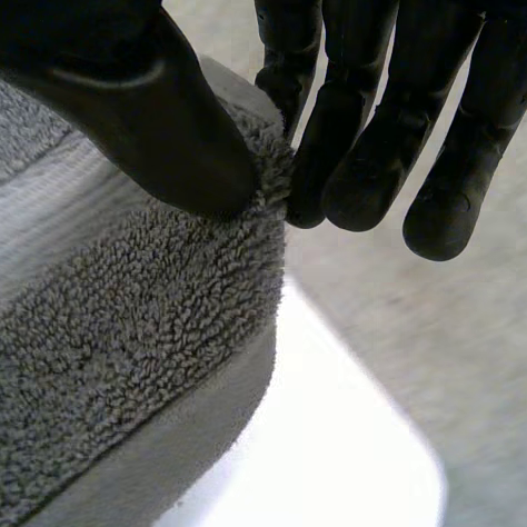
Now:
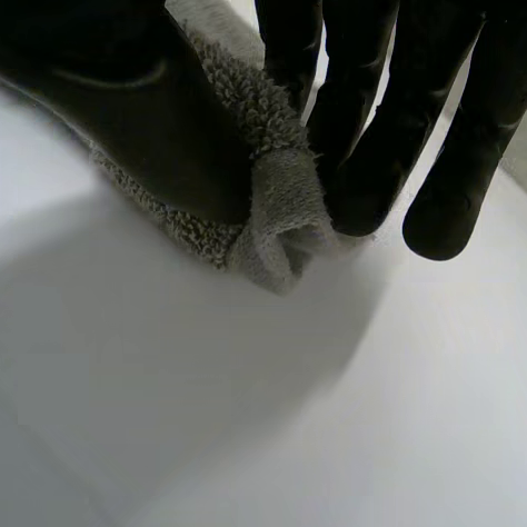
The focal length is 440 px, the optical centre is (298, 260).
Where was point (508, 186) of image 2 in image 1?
[358, 386]
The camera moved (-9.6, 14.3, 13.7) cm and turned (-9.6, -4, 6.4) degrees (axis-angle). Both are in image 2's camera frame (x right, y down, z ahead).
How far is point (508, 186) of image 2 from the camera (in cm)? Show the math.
In image 1: (358, 386)
Lens distortion: small
Corrected for the turn = (358, 386) rotated by (9.6, 4, -6.4) degrees = (397, 301)
Shift in y = 301 − 186 = 115 px
Pixels from centre = 301 − 260 = 41 px
Depth = (focal length × move down − pixels from centre × move ahead) ÷ shift = (440 × 14.3 − 41 × 13.7) ÷ 115 = (6292 − 561.7) ÷ 115 = 5730.3 ÷ 115 = 49.8 cm
